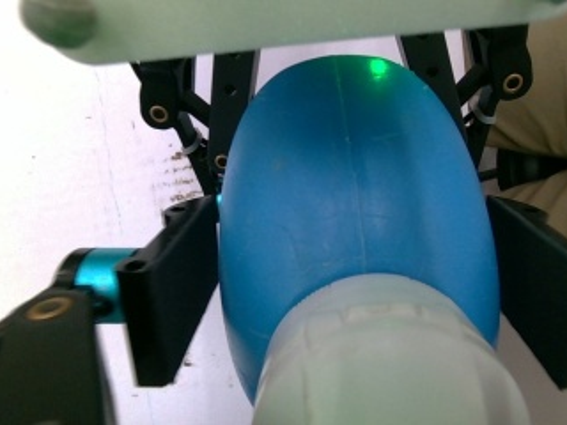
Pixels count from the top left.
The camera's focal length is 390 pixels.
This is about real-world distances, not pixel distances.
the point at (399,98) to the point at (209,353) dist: 0.311 meters.
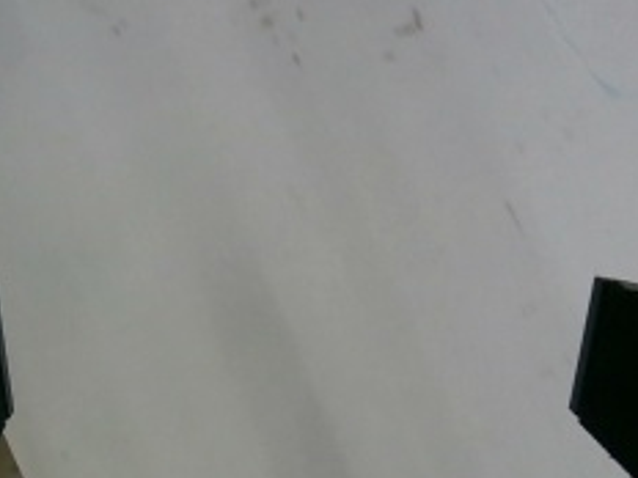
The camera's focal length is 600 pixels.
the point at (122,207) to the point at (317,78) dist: 0.105 meters.
